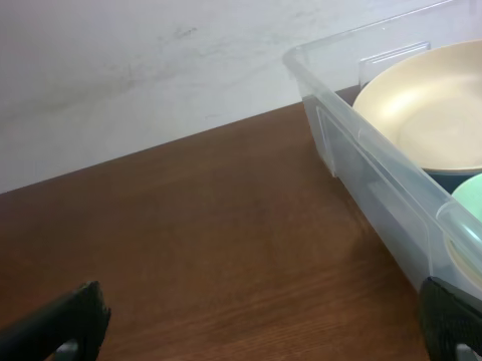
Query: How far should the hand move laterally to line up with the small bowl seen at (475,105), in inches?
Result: right: 9.3
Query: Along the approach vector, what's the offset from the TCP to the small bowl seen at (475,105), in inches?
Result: 11.6
